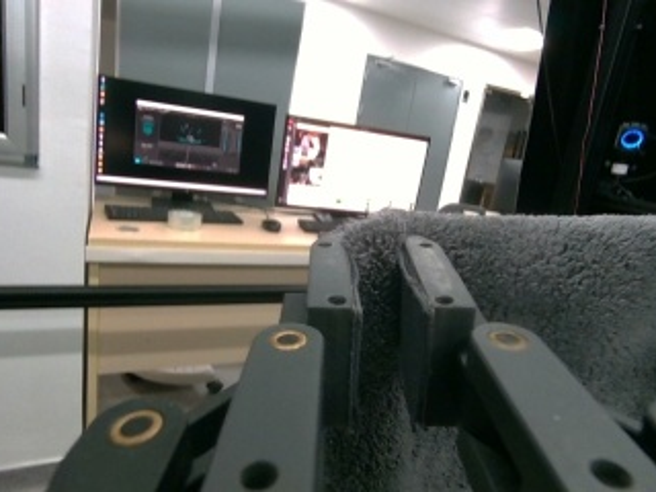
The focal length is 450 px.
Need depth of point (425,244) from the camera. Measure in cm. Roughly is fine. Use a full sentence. Point (425,244) lies at roughly 10 cm from the camera.
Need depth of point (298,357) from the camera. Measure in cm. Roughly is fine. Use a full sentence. Point (298,357) lies at roughly 7 cm from the camera.
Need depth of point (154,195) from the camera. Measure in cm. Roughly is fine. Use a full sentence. Point (154,195) lies at roughly 165 cm from the camera.
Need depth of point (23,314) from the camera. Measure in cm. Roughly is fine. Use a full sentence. Point (23,314) lies at roughly 112 cm from the camera.
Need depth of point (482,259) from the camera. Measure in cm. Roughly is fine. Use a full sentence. Point (482,259) lies at roughly 12 cm from the camera.
